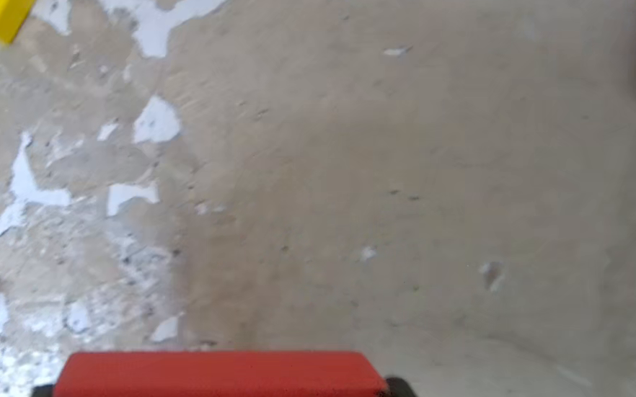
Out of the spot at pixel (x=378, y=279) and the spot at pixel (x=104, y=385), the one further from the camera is the spot at pixel (x=378, y=279).
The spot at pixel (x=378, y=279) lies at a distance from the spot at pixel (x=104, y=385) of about 93mm.
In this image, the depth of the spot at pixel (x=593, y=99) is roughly 175mm.
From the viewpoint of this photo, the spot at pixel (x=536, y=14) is 170mm away.
